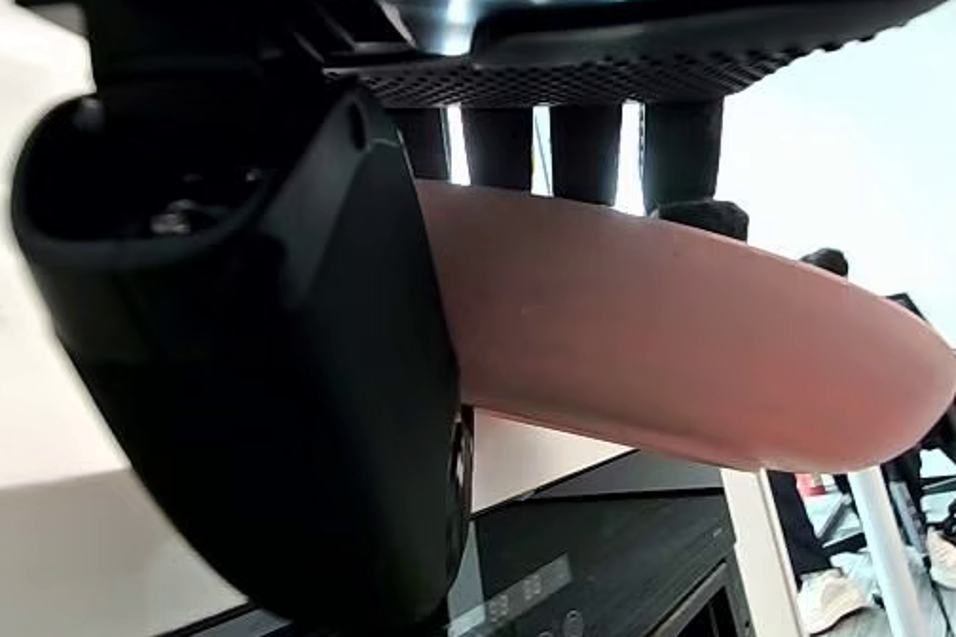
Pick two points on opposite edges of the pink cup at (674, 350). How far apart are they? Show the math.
True size: about 3.4 cm
Edges: (652, 449), (702, 231)
Size in pixels = sqrt((702 - 652)^2 + (449 - 231)^2) = 224 px
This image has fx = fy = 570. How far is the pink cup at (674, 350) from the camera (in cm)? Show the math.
Distance = focal length * true size / size in pixels = 570 * 3.4 / 224 = 8.7 cm
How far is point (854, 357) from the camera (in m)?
0.088
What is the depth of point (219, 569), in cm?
5.5
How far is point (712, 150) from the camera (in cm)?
11.0
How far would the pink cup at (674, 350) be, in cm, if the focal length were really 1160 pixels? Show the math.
Distance = focal length * true size / size in pixels = 1160 * 3.4 / 224 = 17.6 cm
